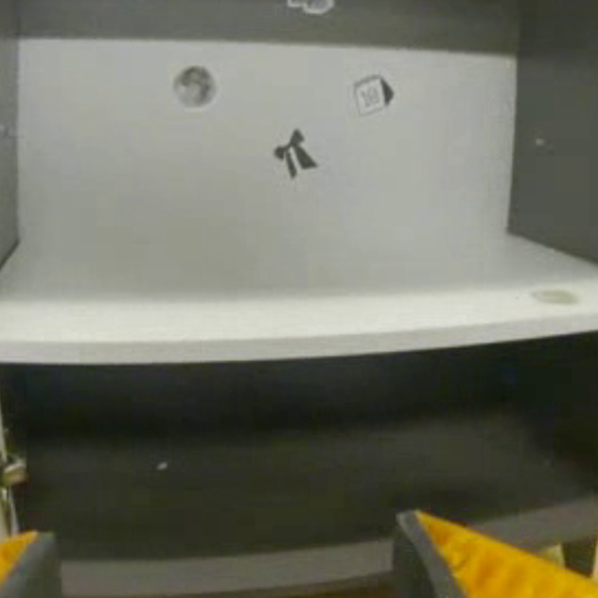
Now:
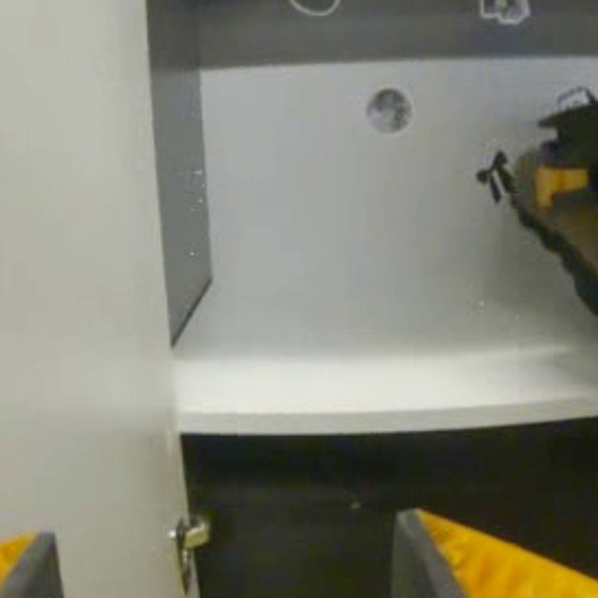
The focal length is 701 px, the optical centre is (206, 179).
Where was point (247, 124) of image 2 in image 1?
[60, 90]
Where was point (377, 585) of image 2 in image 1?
[189, 534]
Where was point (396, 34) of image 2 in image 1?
[208, 16]
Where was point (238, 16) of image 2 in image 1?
out of view
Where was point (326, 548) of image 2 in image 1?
[136, 500]
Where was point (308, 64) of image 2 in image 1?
[123, 39]
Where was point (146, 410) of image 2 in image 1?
out of view
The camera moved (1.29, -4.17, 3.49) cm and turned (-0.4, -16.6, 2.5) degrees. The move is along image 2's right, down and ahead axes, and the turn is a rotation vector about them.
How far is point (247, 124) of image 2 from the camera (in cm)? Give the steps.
Same point in image 1: (60, 90)
Lens distortion: too large to triangulate
Estimated depth: about 63.8 cm
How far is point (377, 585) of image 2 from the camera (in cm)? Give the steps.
Same point in image 1: (189, 534)
Lens distortion: too large to triangulate
Estimated depth: about 47.2 cm
